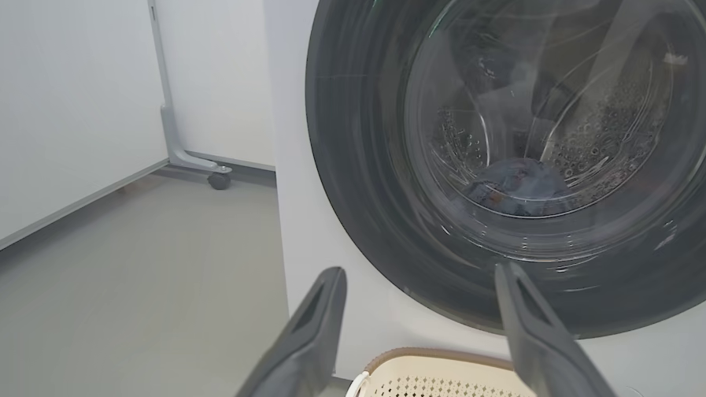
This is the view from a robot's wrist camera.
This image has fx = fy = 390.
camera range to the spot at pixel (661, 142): 31.6 centimetres
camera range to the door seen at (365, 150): 37.7 centimetres
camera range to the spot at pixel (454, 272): 39.9 centimetres
